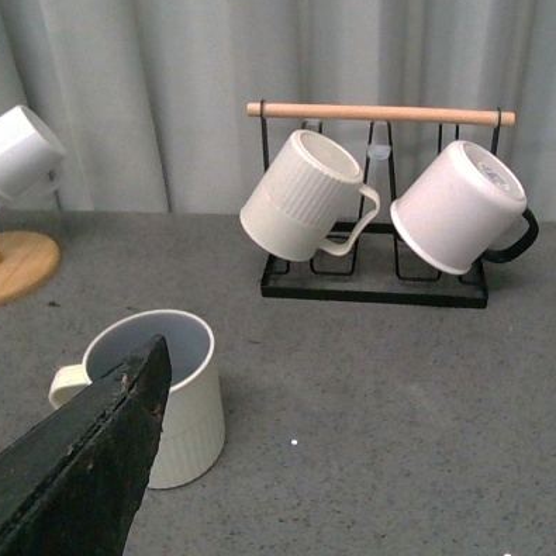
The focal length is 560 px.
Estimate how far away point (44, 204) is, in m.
0.720
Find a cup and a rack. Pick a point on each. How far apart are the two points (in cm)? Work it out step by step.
Cup: pixel (306, 190), depth ≈ 48.1 cm
Rack: pixel (380, 273), depth ≈ 59.9 cm
Offset across the image ≈ 10.8 cm
Depth offset = 59.9 - 48.1 = 11.8 cm
Straight-line distance = √(offset across the image² + depth offset²) = √(10.8² + 11.8²) = 16.0 cm
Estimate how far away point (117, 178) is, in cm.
68.5
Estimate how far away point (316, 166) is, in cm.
47.1
